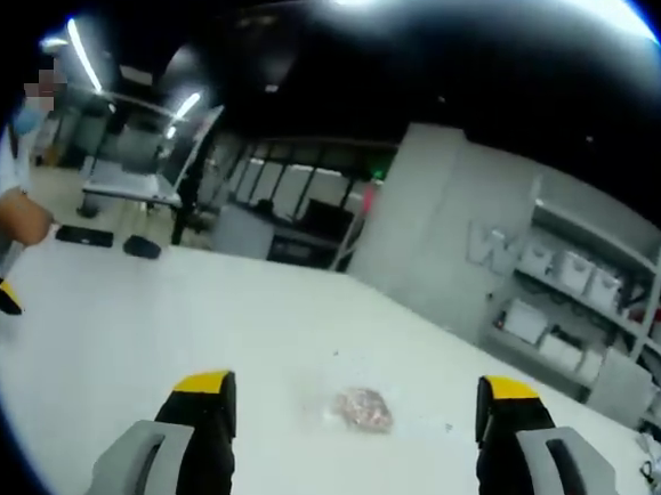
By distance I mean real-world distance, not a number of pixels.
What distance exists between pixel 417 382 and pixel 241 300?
1.244 feet

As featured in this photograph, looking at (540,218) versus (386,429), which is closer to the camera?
(386,429)

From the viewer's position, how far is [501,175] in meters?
2.249

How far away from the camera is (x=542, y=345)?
140.3 centimetres

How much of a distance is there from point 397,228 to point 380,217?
0.271 metres

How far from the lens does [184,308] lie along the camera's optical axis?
0.334m

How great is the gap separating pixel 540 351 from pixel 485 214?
5.220 ft

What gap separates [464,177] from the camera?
8.287ft

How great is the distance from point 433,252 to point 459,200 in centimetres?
71.1

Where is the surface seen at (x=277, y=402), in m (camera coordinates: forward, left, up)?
(0.235, 0.064, -0.177)

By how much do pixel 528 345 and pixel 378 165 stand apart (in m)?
3.030

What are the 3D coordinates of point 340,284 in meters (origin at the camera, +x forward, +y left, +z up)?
(0.917, -0.039, -0.141)

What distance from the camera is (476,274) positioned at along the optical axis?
2.249 meters

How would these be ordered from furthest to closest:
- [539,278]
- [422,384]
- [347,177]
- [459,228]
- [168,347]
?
[347,177], [459,228], [539,278], [422,384], [168,347]

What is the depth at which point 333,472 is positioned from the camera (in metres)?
0.155

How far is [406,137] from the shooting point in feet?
9.603

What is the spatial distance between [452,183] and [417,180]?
0.441 meters

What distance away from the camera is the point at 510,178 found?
2.173 meters

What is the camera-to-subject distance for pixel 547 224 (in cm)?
161.0

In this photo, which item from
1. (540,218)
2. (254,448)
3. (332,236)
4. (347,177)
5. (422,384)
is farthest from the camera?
(347,177)

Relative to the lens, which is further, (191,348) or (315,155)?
(315,155)

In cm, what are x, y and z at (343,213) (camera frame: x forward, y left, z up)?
(309.4, -15.9, 43.3)
